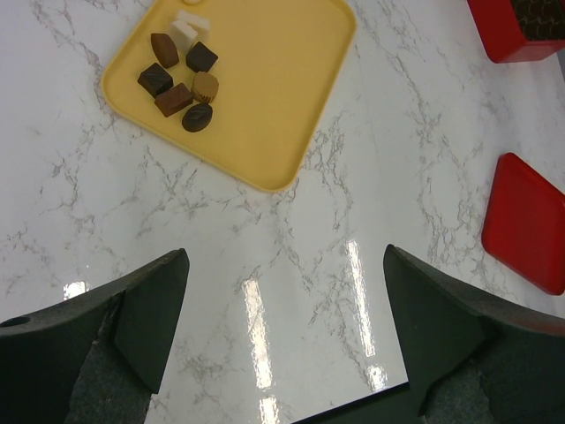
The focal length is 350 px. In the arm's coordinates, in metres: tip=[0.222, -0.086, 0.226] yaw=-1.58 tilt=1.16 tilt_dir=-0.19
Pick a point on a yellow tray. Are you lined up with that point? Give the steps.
Yellow tray: pixel (281, 49)
Spot straight below the gripper: (202, 280)
Offset right in the image ≈ 0.078 m
Offset up in the image ≈ 0.287 m
Image right, in the arm's axes = (cos(yaw), sin(yaw)) = (cos(-1.58), sin(-1.58)) = (-0.009, -1.000)
Image up, in the arm's axes = (-sin(yaw), cos(yaw)) = (1.000, -0.009)
Move = offset right × image right + offset up × image up = 0.078 × (-0.009, -1.000) + 0.287 × (1.000, -0.009) = (0.286, -0.081) m
Target = tip + move = (0.222, -0.086) + (0.286, -0.081) = (0.508, -0.167) m
Length of the move = √(0.286² + (-0.081)²) = 0.297 m
Lined up (within 0.02 m)? 0.297 ≥ 0.02, so no
